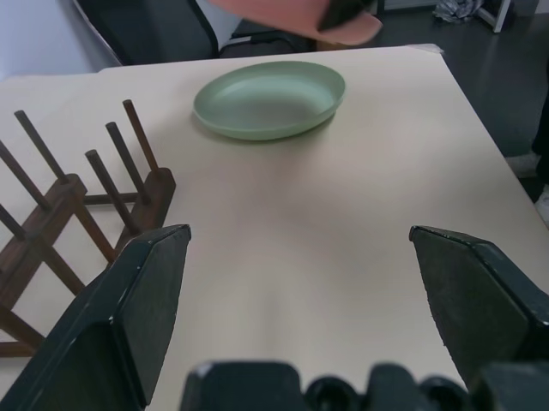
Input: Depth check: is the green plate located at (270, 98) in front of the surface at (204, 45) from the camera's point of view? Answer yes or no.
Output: Yes.
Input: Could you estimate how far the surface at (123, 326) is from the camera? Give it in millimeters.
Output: 61 millimeters.
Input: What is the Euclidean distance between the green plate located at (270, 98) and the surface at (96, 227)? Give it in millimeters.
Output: 295 millimeters.
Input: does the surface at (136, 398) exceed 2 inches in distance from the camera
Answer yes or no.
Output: Yes.
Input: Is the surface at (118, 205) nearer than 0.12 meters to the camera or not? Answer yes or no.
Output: No.
